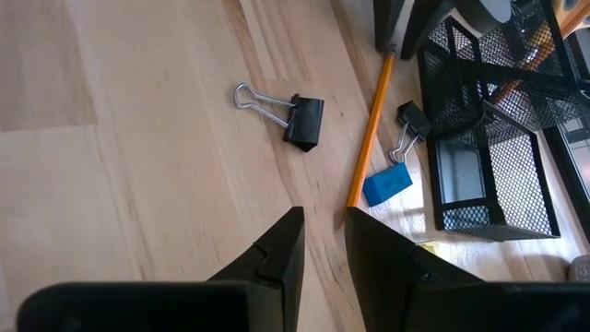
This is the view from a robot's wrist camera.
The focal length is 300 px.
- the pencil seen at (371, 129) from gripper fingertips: 137 mm
